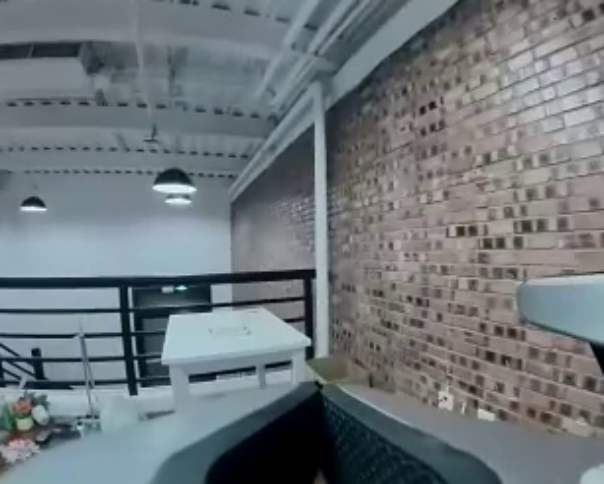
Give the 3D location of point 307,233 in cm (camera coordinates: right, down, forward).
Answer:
(5.8, -9.0, 297.3)

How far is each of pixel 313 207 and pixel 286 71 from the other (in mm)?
1440

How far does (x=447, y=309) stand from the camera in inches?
52.56

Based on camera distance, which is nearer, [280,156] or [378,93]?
[378,93]

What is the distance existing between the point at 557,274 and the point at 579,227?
18.4 centimetres

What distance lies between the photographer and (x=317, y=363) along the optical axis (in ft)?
7.13

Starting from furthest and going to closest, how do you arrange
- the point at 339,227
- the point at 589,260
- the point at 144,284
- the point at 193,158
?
the point at 193,158
the point at 339,227
the point at 144,284
the point at 589,260

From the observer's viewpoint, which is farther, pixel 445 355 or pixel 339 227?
pixel 339 227

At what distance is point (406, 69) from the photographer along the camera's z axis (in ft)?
5.15

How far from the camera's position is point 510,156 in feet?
3.33

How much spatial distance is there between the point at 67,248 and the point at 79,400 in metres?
5.46

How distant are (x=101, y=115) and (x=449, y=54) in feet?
12.72

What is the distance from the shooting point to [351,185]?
7.214 ft

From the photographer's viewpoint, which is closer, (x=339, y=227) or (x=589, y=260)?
(x=589, y=260)

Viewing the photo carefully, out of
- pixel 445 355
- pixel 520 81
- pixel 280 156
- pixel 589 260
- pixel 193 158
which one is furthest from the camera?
pixel 193 158

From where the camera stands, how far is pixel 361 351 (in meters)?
2.06

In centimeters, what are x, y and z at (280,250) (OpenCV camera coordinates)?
(-27.9, 11.3, 380.0)

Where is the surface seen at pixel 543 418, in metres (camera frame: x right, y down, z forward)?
(0.906, 0.675, 0.822)

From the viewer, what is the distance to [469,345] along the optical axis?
1202mm

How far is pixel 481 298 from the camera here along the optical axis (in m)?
1.16

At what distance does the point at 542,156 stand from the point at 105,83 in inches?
128.25

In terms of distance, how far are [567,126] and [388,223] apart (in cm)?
111.7

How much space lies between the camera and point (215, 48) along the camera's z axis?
2.04 m
